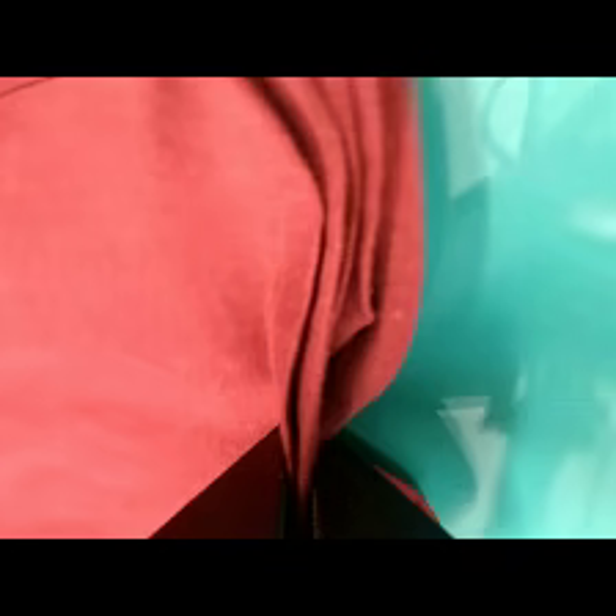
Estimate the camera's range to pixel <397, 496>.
The depth is 120 millimetres.
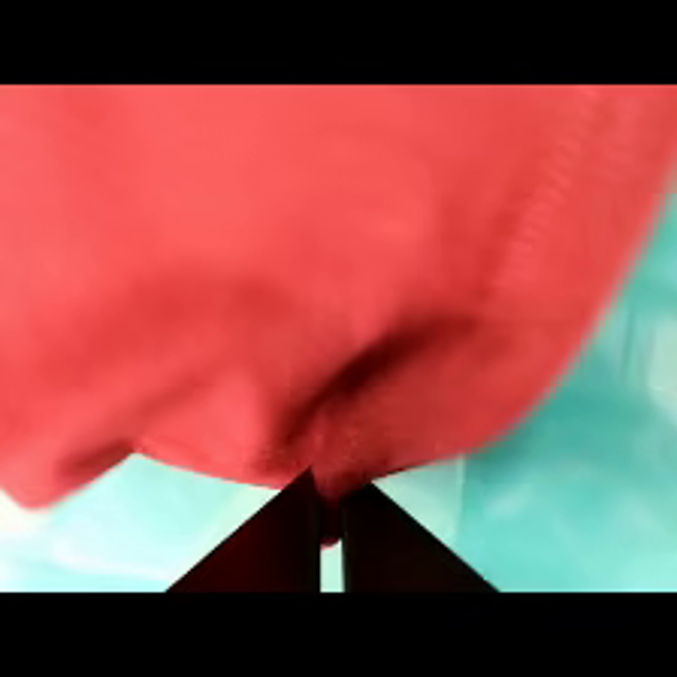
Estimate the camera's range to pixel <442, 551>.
The depth is 118 millimetres.
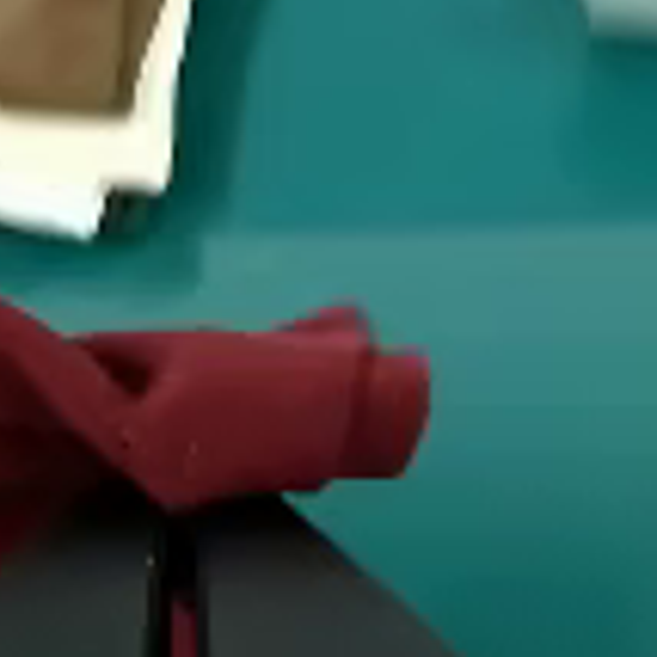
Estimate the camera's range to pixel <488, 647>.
The depth is 625 millimetres.
